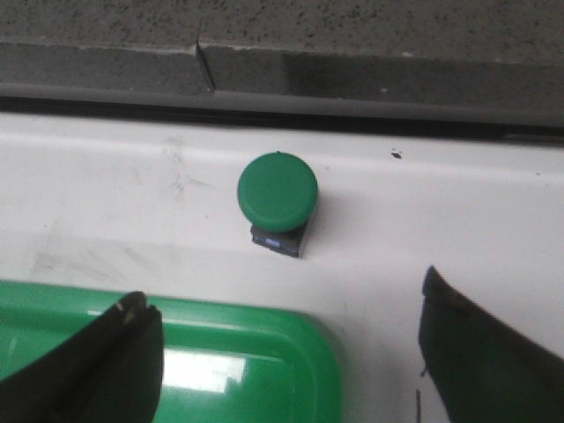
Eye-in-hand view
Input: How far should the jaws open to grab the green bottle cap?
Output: 3.7 centimeters
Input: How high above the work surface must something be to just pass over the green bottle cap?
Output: 7.1 centimeters
